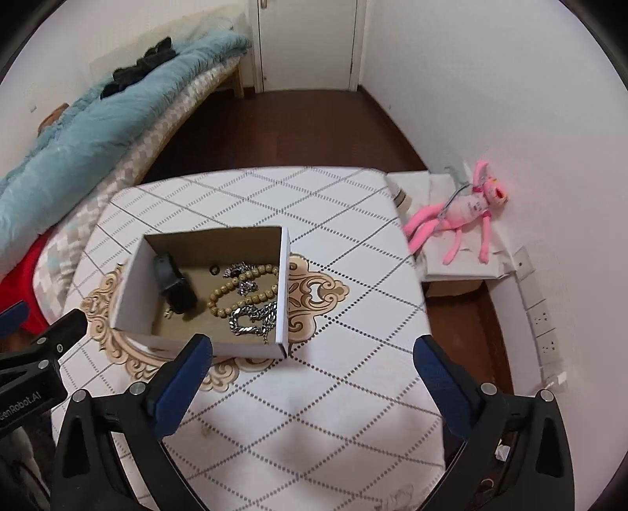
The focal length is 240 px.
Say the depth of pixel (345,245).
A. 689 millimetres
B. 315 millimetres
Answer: B.
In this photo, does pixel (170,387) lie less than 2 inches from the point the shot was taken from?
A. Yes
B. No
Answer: B.
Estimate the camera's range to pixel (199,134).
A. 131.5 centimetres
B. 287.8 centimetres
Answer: A.
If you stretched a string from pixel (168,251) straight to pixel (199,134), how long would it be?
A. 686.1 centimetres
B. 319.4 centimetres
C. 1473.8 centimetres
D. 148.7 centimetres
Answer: D.
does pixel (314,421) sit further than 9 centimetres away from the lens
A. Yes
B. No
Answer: A.
